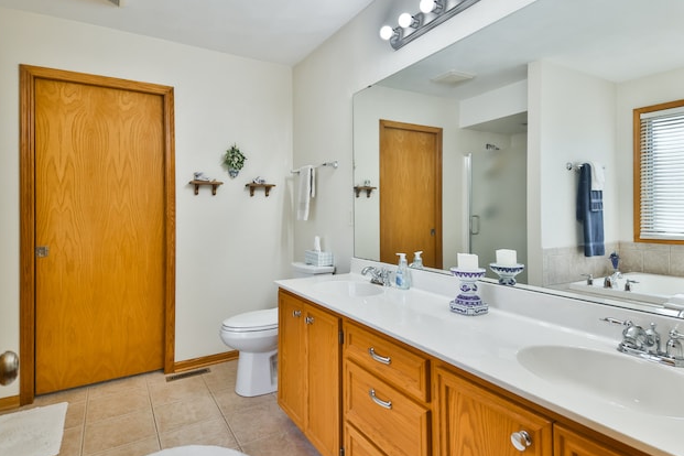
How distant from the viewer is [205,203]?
3024 mm

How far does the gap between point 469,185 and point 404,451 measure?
117cm

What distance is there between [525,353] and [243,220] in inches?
99.3

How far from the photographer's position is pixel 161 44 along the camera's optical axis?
2845 mm

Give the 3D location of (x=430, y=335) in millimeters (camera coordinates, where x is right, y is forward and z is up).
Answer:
(290, 1252, -353)

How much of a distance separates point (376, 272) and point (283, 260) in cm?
139

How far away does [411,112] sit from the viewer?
6.97 feet

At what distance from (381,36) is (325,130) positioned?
86cm

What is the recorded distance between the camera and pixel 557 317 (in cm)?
135

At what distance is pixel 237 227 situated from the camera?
10.4 feet

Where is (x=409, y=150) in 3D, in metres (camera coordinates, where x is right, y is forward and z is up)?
(0.38, 2.17, 0.44)

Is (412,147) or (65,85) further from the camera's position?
(65,85)

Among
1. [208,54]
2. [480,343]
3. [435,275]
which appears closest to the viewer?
[480,343]

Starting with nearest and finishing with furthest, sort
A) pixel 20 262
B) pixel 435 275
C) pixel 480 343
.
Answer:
pixel 480 343 → pixel 435 275 → pixel 20 262

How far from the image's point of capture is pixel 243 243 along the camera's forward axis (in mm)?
3208

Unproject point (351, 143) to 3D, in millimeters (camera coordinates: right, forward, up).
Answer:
(67, 2562, 569)

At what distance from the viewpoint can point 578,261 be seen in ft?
4.49

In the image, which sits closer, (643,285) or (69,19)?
(643,285)

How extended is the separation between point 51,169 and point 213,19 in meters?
1.49

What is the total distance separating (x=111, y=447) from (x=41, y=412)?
727mm

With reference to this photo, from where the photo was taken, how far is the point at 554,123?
1454 mm

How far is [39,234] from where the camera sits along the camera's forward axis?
8.26 ft
